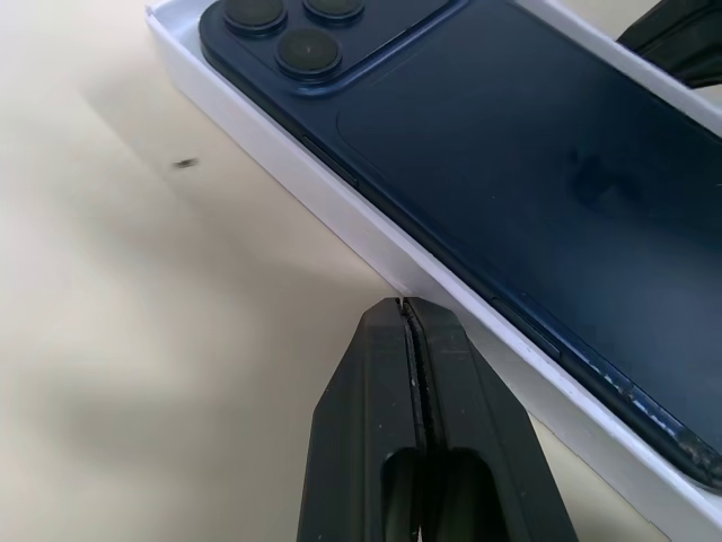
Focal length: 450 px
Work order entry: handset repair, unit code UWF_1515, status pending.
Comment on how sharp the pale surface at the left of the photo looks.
Soft and blurry
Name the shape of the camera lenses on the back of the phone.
Round
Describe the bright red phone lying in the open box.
The phone in the box is dark blue, not red.
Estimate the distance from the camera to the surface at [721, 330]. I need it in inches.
3.4 in.
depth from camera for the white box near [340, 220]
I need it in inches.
4.0 in.
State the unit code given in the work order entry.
UWF_1515
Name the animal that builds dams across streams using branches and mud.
Beaver
